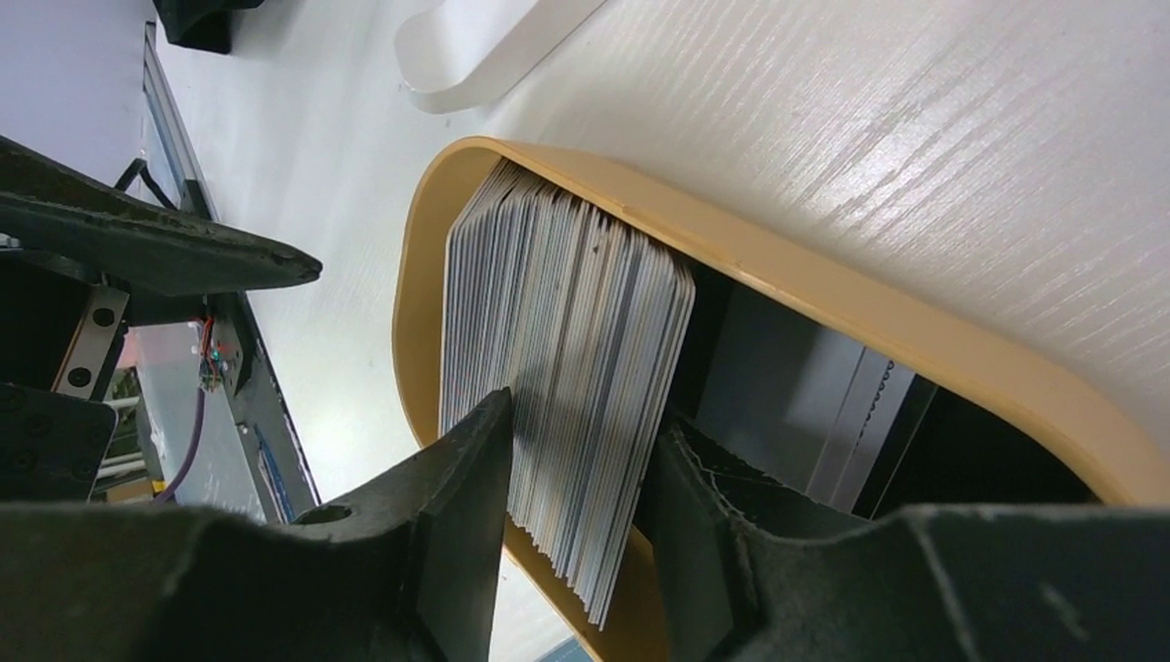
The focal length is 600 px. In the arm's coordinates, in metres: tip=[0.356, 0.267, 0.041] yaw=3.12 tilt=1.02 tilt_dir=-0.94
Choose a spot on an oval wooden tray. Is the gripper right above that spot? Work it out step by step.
Oval wooden tray: at (973, 362)
Where the gripper would land: (575, 400)
Offset right in the image ~ 0.084 m
Offset up in the image ~ 0.021 m
Image right, in the arm's axes = (cos(yaw), sin(yaw)) = (cos(3.12), sin(3.12)) = (-1.000, 0.022)
Image up, in the arm's axes = (-sin(yaw), cos(yaw)) = (-0.022, -1.000)
Move = offset right * image right + offset up * image up = 0.084 * (-1.000, 0.022) + 0.021 * (-0.022, -1.000) = (-0.084, -0.019) m
New position = tip + move = (0.356, 0.267) + (-0.084, -0.019) = (0.272, 0.248) m
Distance to move = sqrt((-0.084)**2 + (-0.019)**2) = 0.086 m
Lined up (within 0.02 m)? 0.086 >= 0.02, so no
